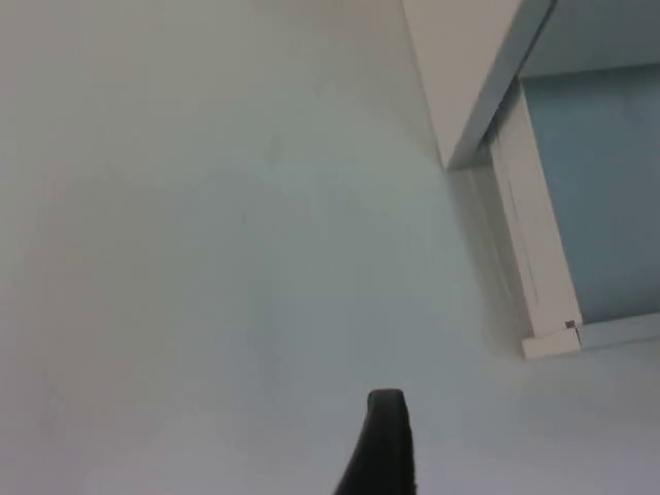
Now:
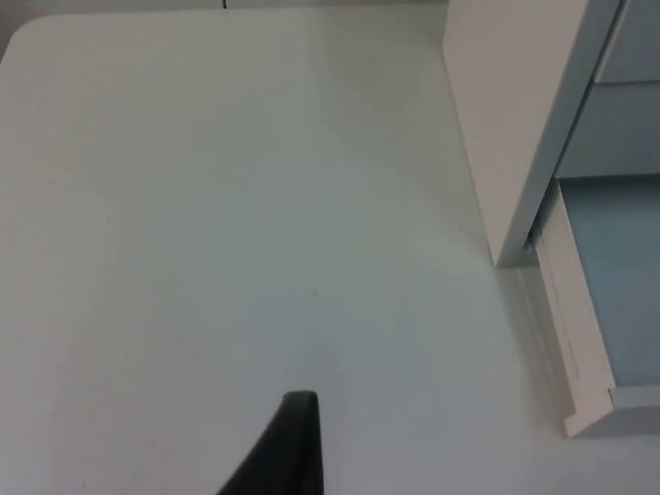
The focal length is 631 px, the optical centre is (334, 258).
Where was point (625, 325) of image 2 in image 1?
[586, 233]
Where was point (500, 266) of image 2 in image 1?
[451, 169]
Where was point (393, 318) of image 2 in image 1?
[335, 240]
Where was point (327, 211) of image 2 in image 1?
[249, 112]
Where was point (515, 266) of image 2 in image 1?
[466, 168]
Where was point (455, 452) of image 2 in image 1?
[409, 386]
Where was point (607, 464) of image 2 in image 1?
[566, 384]
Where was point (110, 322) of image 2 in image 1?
[3, 271]
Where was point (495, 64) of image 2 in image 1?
out of view
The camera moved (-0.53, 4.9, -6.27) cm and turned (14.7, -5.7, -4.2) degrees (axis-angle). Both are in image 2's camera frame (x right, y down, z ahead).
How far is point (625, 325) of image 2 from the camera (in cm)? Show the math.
Match in image 1: (586, 233)
Lens distortion: small
Without the rotation = (586, 233) rotated by (-14.7, 5.7, 4.2) degrees = (666, 423)
Shift in y = 423 - 325 = 98 px
Pixels from centre = 423 - 258 = 165 px
Depth = (focal length · move down - pixels from centre · move ahead) / shift = (631 · 4.9 - 165 · (-6.27)) / 98 = (3091.9 - (-1034.55)) / 98 = 4126.45 / 98 = 42.1 cm
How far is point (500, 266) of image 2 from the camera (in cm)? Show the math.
Match in image 1: (451, 169)
Lens distortion: small
Without the rotation = (451, 169) rotated by (-14.7, 5.7, 4.2) degrees = (518, 343)
Shift in y = 343 - 266 = 77 px
Pixels from centre = 343 - 258 = 85 px
Depth = (focal length · move down - pixels from centre · move ahead) / shift = (631 · 4.9 - 85 · (-6.27)) / 77 = (3091.9 - (-532.95)) / 77 = 3624.85 / 77 = 47.1 cm
